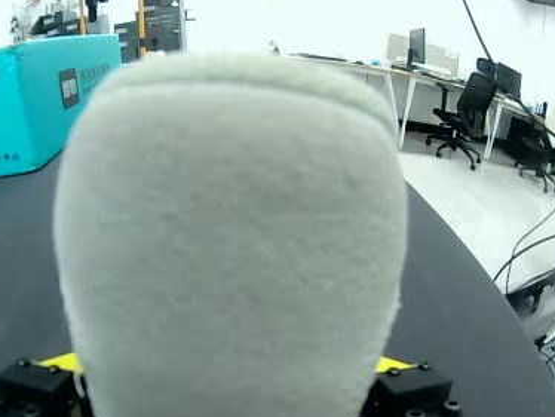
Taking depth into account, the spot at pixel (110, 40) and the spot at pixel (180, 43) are 7.1 ft apart.
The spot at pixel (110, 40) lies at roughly 1.6 ft from the camera.
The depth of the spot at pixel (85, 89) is 1.3 ft.
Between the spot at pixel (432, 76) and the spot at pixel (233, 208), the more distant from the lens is the spot at pixel (432, 76).
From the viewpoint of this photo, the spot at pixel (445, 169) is 8.2 ft away.
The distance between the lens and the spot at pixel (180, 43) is 7.6 ft.
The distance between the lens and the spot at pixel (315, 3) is 8.5 ft.
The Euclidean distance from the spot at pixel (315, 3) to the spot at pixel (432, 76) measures 4.4 ft.
